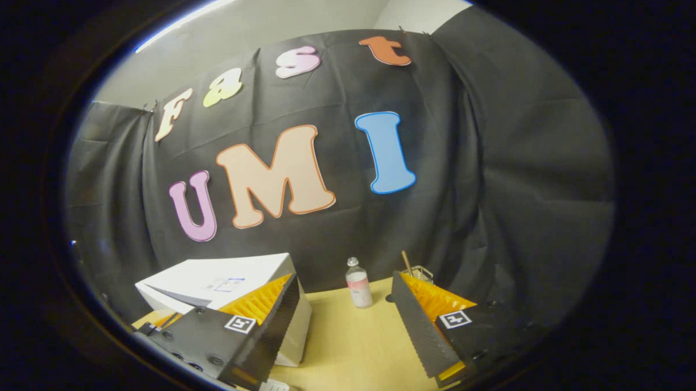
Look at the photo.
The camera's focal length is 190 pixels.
In this picture, how far from the camera is the spot at (271, 235) (centimeters)? Format: JSON
Answer: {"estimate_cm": 56.2}
What depth would a depth sensor at the camera report for the spot at (275, 153) (centimeters)? Format: JSON
Answer: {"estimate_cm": 55.2}
Can you tell me which is farther away, the spot at (241, 286) or the spot at (464, 168)? Format: JSON
Answer: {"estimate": "spot at (464, 168)"}
Estimate the real-world distance between the spot at (271, 235) and the spot at (290, 93). I need it in centimeters. Format: JSON
Answer: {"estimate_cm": 58.6}
Please give distance of the spot at (275, 153) from the spot at (280, 113). I need it in centimeters. Format: JSON
Answer: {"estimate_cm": 17.3}
Distance between the spot at (464, 168) and the spot at (374, 113) please
I need it in centimeters. Format: JSON
Answer: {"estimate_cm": 41.6}
Say the depth of the spot at (374, 113). I need it in centimeters. Format: JSON
Answer: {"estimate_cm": 57.5}
